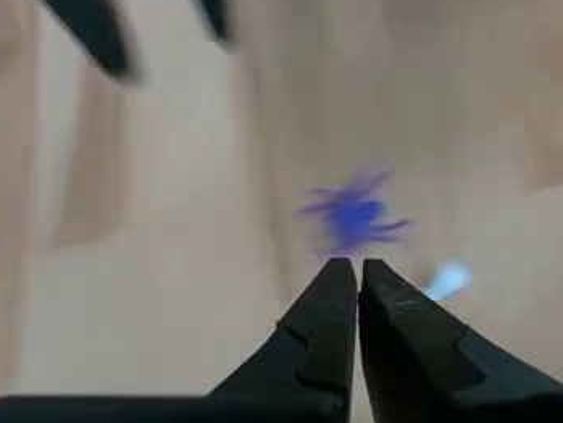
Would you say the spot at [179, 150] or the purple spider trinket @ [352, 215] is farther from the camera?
the spot at [179, 150]
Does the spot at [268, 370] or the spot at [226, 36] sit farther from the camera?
the spot at [226, 36]
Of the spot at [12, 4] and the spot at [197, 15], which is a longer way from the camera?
the spot at [12, 4]
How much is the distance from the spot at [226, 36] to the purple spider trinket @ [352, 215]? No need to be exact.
83 mm
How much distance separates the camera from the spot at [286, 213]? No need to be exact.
177 mm
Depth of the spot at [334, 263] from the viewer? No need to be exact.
103 mm
